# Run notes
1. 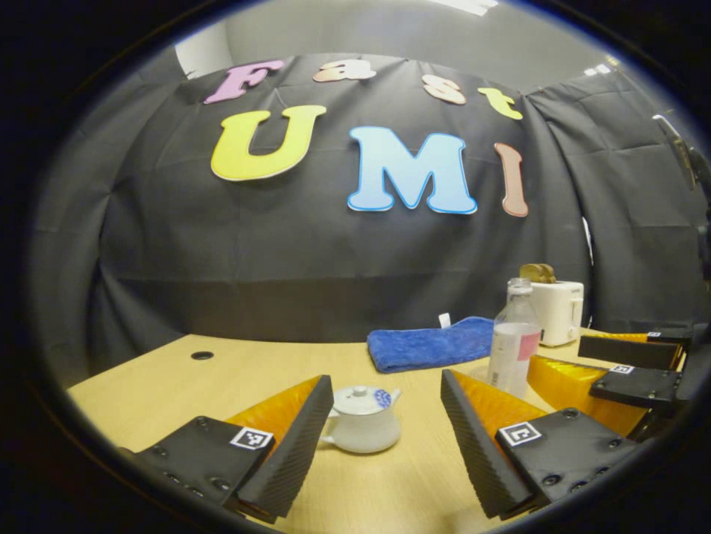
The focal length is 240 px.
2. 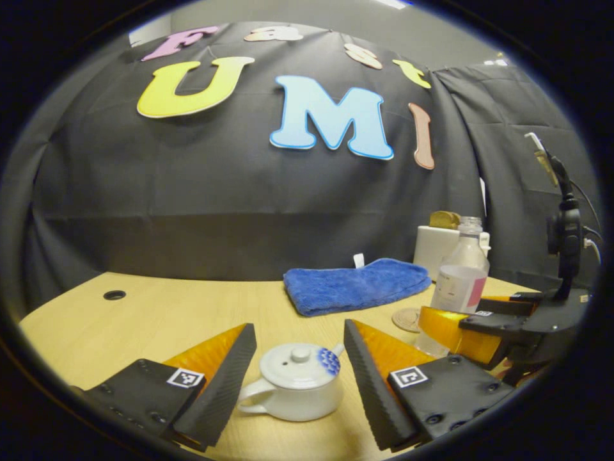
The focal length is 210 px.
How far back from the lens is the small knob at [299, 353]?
0.122 m
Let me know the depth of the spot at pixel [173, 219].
0.422 m
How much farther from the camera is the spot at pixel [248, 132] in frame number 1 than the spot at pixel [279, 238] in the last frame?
0.090 m
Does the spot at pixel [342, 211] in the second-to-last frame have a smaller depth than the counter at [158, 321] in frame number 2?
no
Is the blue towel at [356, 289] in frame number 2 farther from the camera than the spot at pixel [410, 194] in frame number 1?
no
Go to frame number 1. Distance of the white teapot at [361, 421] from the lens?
0.179 m
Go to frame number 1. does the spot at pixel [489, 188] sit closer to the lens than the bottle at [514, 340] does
no
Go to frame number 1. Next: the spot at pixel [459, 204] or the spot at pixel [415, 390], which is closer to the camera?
the spot at pixel [415, 390]
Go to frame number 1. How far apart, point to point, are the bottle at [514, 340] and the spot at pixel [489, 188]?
0.610 m
